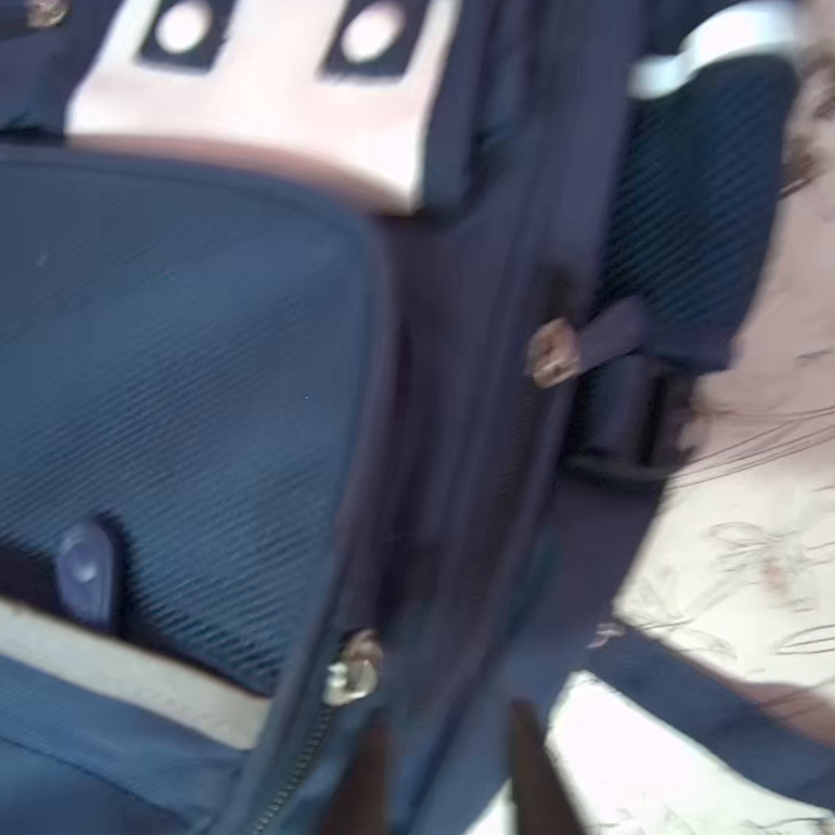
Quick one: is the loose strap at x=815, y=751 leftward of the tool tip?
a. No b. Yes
a. No

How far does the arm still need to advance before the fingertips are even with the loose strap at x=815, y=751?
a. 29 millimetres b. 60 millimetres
b. 60 millimetres

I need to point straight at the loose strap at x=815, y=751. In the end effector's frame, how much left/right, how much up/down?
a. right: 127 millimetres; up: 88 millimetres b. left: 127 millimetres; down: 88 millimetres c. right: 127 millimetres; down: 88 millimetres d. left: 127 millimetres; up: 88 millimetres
c. right: 127 millimetres; down: 88 millimetres

